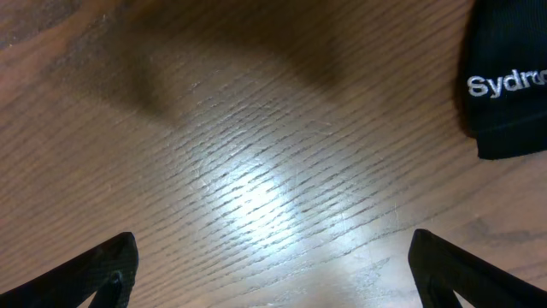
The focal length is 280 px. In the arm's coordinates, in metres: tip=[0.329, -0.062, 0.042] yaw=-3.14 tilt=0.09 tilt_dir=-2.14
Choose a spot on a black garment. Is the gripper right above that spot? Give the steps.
Black garment: at (506, 61)
Going straight down, the gripper lands at: (266, 184)
Gap right in the picture ~ 0.102 m
Gap up in the picture ~ 0.063 m
Picture right, in the arm's axes = (cos(yaw), sin(yaw)) = (cos(-3.14), sin(-3.14)) = (-1.000, -0.002)
Picture up, in the arm's axes = (-sin(yaw), cos(yaw)) = (0.002, -1.000)
Move = gap right * picture right + gap up * picture up = 0.102 * (-1.000, -0.002) + 0.063 * (0.002, -1.000) = (-0.102, -0.063) m
New position = tip + move = (0.329, -0.062) + (-0.102, -0.063) = (0.227, -0.125) m
Length of the move = sqrt((-0.102)**2 + (-0.063)**2) = 0.120 m
Lined up (within 0.02 m)? 0.120 >= 0.02, so no
